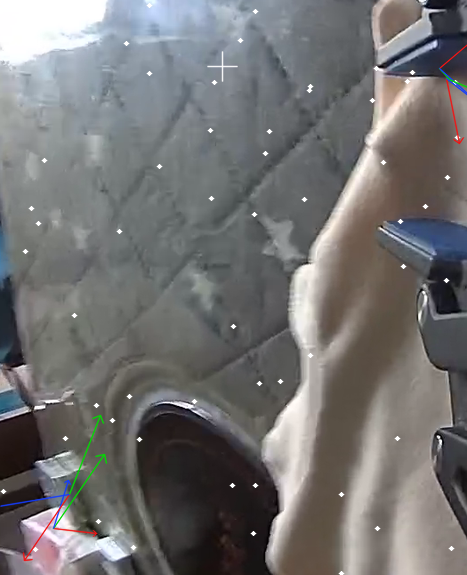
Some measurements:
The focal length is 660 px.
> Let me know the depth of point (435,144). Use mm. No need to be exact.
161
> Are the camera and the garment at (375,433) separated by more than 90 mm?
yep
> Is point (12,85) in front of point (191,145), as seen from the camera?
nope
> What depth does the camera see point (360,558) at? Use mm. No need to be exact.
237
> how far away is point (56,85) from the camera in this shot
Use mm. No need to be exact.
401
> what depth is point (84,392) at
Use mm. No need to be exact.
522
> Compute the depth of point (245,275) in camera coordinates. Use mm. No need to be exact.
286
